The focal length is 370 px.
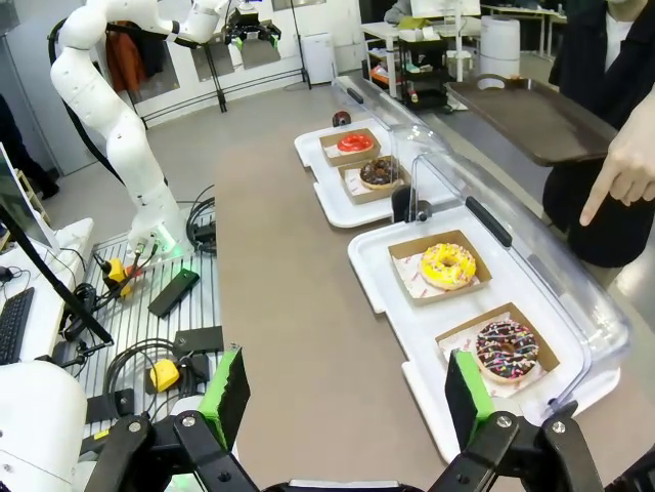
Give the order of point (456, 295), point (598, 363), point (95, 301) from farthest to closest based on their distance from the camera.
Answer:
point (95, 301) > point (456, 295) > point (598, 363)

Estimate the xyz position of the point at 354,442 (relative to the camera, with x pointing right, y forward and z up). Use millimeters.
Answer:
(35, 451, -249)

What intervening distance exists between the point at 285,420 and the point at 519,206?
1.474 ft

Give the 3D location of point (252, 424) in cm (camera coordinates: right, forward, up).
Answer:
(-10.9, 48.6, -24.3)

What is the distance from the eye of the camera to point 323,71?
394.1 centimetres

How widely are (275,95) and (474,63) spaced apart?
2.177 m

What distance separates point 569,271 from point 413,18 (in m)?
3.130

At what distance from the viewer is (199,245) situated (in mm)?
996

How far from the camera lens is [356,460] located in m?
0.432

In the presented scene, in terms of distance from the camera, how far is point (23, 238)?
477 millimetres

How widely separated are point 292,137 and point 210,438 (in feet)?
3.573

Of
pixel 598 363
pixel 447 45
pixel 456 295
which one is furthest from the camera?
pixel 447 45

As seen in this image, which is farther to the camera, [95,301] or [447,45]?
[447,45]

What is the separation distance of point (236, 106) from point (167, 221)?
3.364 m

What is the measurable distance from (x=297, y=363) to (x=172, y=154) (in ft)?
10.744

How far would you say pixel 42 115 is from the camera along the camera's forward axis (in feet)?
10.128

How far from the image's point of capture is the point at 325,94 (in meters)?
3.698

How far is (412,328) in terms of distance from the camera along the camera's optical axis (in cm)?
55.4

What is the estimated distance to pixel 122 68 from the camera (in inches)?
125.76

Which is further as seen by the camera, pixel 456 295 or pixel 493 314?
pixel 456 295

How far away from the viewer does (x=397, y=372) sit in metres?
0.517

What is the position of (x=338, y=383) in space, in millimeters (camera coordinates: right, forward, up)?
(15, 517, -187)

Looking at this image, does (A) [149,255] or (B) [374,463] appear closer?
(B) [374,463]
